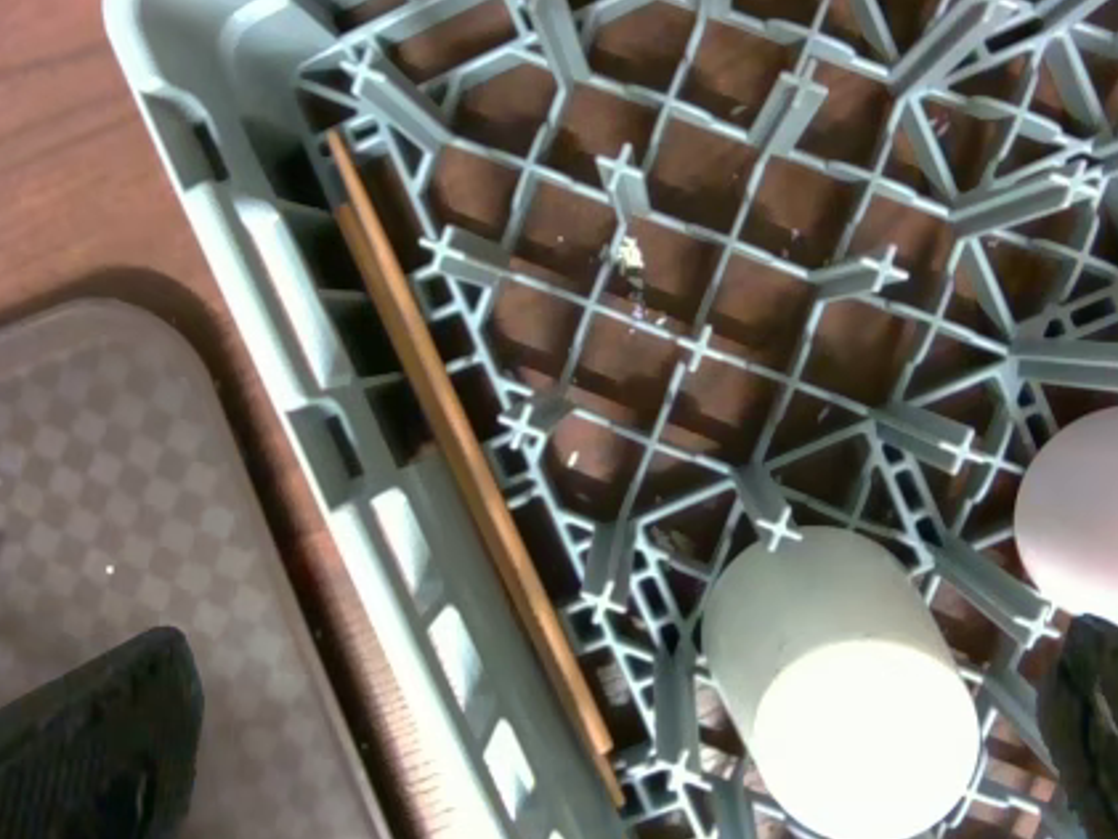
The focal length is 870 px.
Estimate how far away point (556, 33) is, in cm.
27.7
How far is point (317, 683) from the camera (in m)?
0.34
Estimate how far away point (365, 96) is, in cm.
29.7
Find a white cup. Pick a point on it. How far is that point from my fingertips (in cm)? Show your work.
Where the fingertips would meet: pixel (606, 700), depth ≈ 9.5 cm
White cup: pixel (824, 649), depth ≈ 22.1 cm
Forward = object depth - fingertip depth = 22.1 - 9.5 = 12.6 cm
Right of the fingertips ≈ 5.6 cm
Down from the fingertips ≈ 3.3 cm
Distance = √(forward² + right² + down²) = √(12.6² + 5.6² + 3.3²) = 14.2 cm
